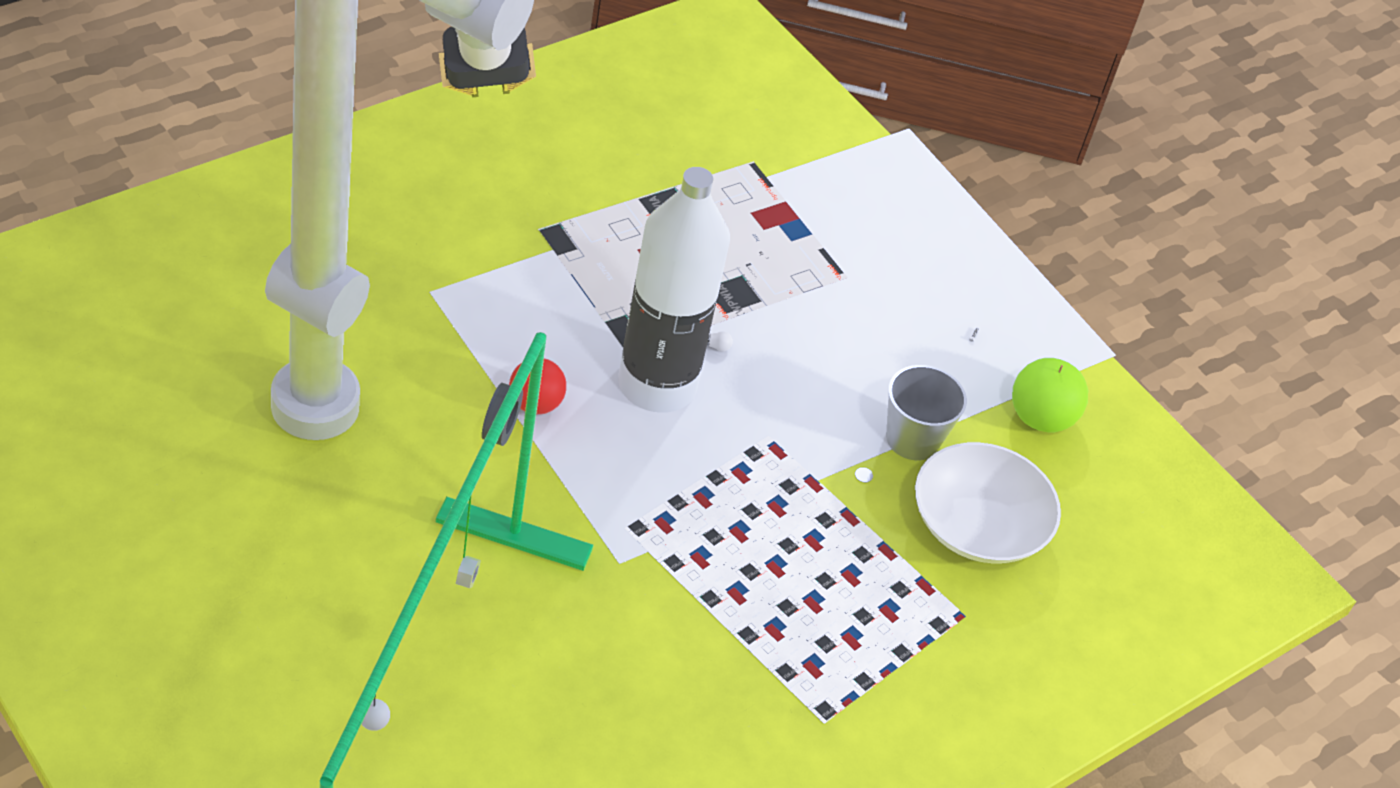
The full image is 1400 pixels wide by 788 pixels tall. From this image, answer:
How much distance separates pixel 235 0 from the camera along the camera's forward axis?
370.8 cm

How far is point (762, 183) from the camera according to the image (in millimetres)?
2636

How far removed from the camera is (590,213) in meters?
2.561

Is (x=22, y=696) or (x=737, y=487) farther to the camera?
(x=737, y=487)

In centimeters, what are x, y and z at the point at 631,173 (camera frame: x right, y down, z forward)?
(-8.2, -26.3, 261.6)

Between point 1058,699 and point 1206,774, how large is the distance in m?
0.854

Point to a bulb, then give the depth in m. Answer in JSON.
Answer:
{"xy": [720, 341], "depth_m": 2.433}

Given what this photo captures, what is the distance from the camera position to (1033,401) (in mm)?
2393

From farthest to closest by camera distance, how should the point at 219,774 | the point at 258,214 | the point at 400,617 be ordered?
the point at 258,214 > the point at 219,774 > the point at 400,617

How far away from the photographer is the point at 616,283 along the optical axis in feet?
8.181

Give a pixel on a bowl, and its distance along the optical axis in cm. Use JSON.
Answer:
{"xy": [987, 502], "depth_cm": 235.8}

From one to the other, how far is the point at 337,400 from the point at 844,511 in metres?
0.545

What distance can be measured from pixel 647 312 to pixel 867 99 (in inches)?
60.54

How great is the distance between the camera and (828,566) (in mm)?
2274

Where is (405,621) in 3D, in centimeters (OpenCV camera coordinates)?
(-23.9, 18.5, 178.3)

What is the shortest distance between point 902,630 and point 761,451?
26.1 cm

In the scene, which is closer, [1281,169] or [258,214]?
[258,214]

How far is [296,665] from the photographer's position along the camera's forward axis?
6.908ft

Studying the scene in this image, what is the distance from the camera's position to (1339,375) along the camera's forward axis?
350.5cm
